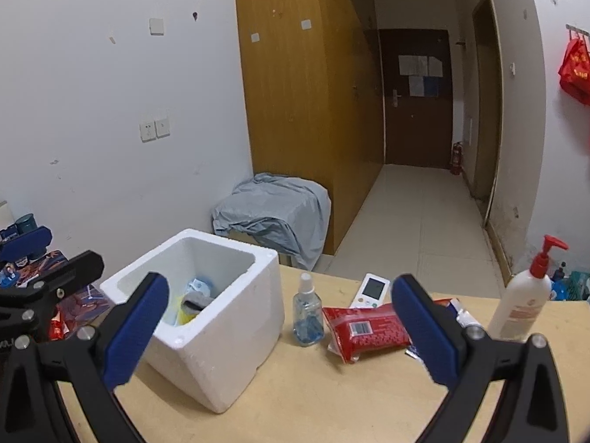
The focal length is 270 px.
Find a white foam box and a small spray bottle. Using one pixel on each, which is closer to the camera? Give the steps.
White foam box: at (231, 342), depth ≈ 26.1 cm
Small spray bottle: at (307, 314), depth ≈ 34.7 cm
Depths: 26.1 < 34.7
Closer: white foam box
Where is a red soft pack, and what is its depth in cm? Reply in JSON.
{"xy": [366, 331], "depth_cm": 31.3}
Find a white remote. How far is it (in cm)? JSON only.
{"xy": [373, 290], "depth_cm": 43.6}
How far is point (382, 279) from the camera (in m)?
0.461
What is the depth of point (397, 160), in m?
3.744
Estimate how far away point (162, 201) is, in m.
1.251
